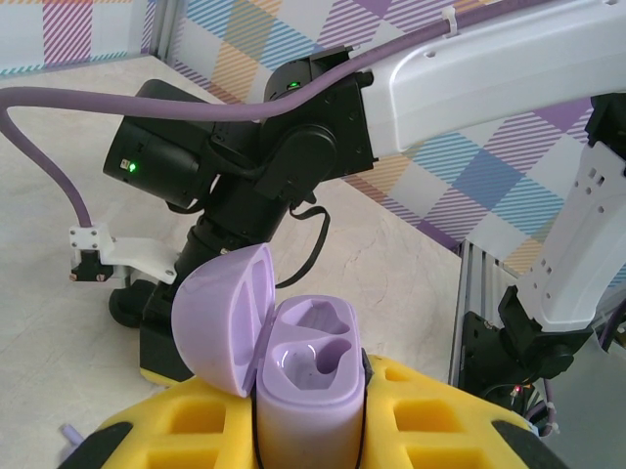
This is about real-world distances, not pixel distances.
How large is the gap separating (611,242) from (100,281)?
0.40 m

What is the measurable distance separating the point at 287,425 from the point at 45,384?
1.028ft

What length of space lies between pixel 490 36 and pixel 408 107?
56 mm

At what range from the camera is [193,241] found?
278 millimetres

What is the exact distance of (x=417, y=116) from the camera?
0.740 feet

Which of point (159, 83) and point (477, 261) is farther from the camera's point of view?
point (477, 261)

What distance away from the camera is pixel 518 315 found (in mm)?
432

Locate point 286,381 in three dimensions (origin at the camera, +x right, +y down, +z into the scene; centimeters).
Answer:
(-0.4, 2.5, 6.7)

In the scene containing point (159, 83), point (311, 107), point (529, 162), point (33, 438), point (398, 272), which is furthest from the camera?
point (529, 162)

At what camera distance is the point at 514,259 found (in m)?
0.75

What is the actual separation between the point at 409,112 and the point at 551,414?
485 mm

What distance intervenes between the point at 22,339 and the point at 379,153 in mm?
313

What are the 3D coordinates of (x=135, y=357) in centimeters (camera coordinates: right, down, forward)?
(-15.1, 10.7, 33.5)

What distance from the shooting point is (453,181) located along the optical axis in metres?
0.72

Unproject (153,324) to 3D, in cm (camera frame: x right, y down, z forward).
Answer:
(-11.4, 6.6, 28.3)

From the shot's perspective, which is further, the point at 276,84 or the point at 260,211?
the point at 260,211

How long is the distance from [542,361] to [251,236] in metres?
0.35

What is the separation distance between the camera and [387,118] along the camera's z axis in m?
0.22

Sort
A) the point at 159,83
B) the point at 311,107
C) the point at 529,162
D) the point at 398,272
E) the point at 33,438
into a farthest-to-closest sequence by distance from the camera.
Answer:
the point at 529,162, the point at 398,272, the point at 33,438, the point at 159,83, the point at 311,107

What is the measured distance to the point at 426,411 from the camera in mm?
67

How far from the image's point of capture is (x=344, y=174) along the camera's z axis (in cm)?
24.5

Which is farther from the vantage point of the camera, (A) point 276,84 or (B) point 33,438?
(B) point 33,438

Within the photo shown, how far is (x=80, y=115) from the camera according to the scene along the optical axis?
0.53m
